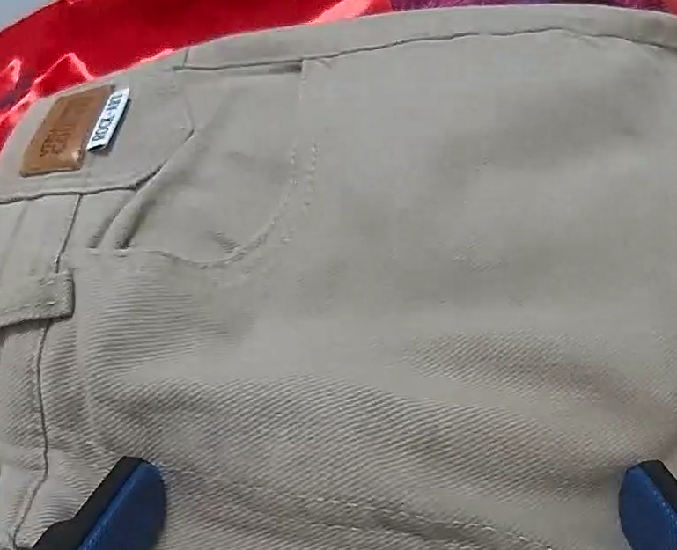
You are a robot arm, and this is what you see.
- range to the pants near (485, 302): 12 cm
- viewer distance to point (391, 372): 11 cm
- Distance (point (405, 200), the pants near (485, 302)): 4 cm
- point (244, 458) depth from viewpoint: 10 cm
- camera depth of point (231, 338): 12 cm
